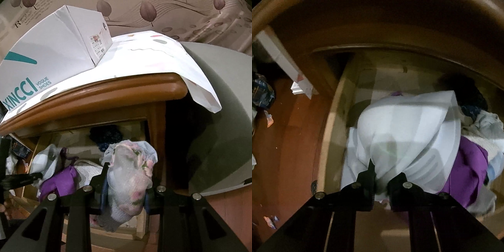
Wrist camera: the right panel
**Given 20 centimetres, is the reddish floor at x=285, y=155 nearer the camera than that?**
No.

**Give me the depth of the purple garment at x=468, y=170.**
Roughly 9.8 centimetres.

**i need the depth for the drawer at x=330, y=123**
Roughly 14.0 centimetres.

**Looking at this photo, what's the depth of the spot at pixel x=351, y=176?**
Roughly 17.6 centimetres.

